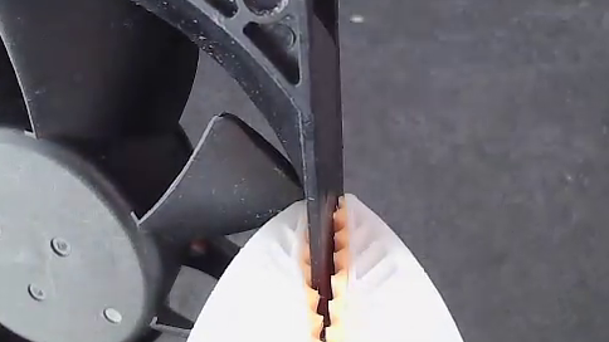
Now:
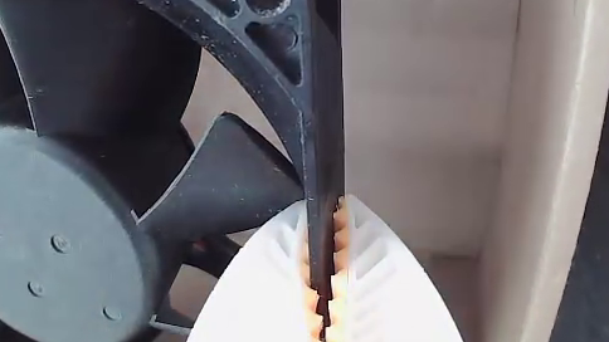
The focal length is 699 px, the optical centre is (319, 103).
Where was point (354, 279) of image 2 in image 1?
moved
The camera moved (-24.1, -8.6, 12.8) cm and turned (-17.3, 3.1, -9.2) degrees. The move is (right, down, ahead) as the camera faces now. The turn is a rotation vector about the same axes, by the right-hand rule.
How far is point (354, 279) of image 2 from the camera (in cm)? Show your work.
Same point in image 1: it moved, so can't triangulate
Depth by eye ≈ 12.0 cm
